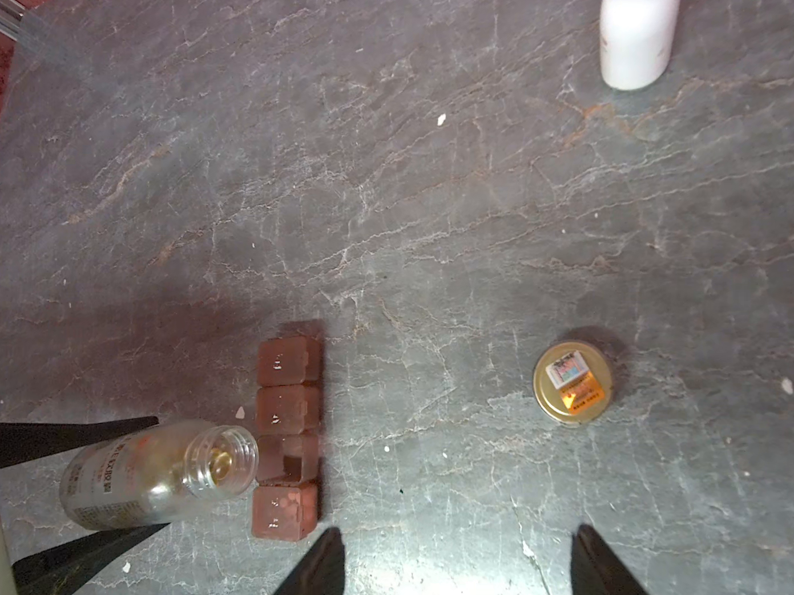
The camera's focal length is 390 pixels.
Query: Up or down: where is the containers near [288, 408] in the image relative to the small white bottle near [636, 41]?
Result: down
Query: Is the uncapped bottle near [160, 474] too wide to go between the gripper's fingers at their full opening of 10 cm? Answer yes or no.
Result: no
Query: In image coordinates, is the containers near [288, 408] located right or left of the uncapped bottle near [160, 474]?
Result: right
Query: From the camera's view, to reach the small white bottle near [636, 41], which way must the containers near [288, 408] travel horizontally?
Result: right
Query: Looking at the frame, which way is the small white bottle near [636, 41] from the uncapped bottle near [160, 474], up or down?
Result: up
